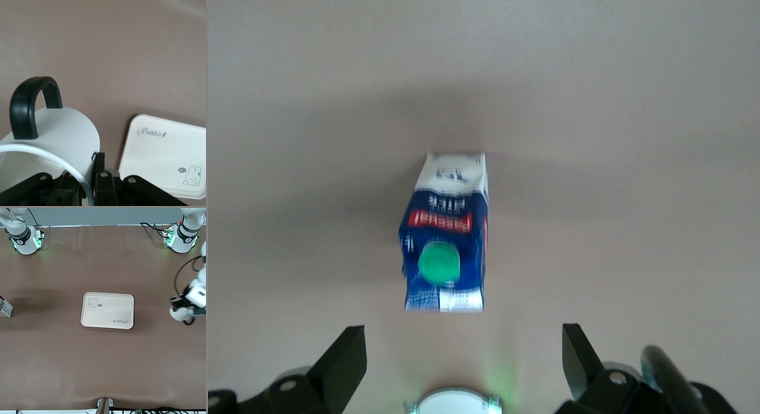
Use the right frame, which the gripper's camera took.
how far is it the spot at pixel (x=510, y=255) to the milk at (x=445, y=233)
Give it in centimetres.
24.5 centimetres
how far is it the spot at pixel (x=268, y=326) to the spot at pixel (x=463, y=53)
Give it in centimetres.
53.7 centimetres
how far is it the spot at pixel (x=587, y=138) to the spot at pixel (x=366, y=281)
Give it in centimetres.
39.0 centimetres
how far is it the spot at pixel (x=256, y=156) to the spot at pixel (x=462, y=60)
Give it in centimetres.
29.5 centimetres
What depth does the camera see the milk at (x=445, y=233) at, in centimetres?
28.1 centimetres
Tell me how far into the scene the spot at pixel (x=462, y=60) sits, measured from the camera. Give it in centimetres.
39.0 centimetres
